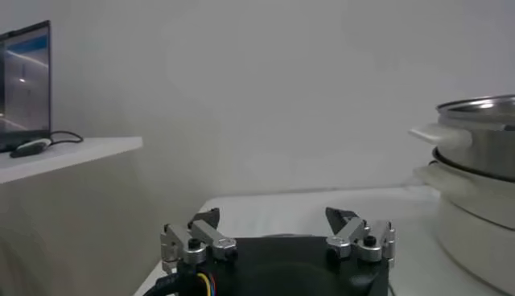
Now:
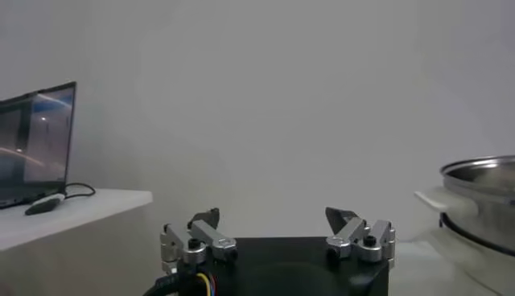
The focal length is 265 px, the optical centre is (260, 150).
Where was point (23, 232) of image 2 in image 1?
[9, 170]
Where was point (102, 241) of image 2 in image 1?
[96, 193]
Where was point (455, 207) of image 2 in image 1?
[449, 139]
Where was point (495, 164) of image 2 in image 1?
[490, 103]
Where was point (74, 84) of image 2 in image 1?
[48, 23]
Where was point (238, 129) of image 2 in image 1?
[230, 75]
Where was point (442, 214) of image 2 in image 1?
[435, 151]
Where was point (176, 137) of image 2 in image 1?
[165, 85]
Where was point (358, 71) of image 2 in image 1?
[356, 11]
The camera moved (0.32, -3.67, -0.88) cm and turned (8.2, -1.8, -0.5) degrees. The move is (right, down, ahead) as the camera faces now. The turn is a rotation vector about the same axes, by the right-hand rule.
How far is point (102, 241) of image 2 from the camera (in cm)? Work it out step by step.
In image 1: (96, 193)
Lens distortion: small
Corrected for the turn = (96, 193) rotated by (-8.2, 1.8, 0.5) degrees = (102, 230)
Disparity in y = 230 - 241 = -11 px
Pixels from centre = 230 - 150 = 80 px
Depth = (focal length × move down - pixels from centre × move ahead) / disparity = (265 × (-3.67) - 80 × (-0.88)) / (-11) = (-972.55 - (-70.4)) / (-11) = -902.15 / (-11) = 82.0 cm
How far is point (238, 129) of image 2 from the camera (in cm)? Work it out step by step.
In image 1: (230, 75)
Lens distortion: small
Corrected for the turn = (230, 75) rotated by (-8.2, 1.8, 0.5) degrees = (240, 115)
Disparity in y = 115 - 129 = -14 px
Pixels from centre = 115 - 150 = -35 px
Depth = (focal length × move down - pixels from centre × move ahead) / disparity = (265 × (-3.67) - (-35) × (-0.88)) / (-14) = (-972.55 - 30.8) / (-14) = -1003.35 / (-14) = 71.7 cm
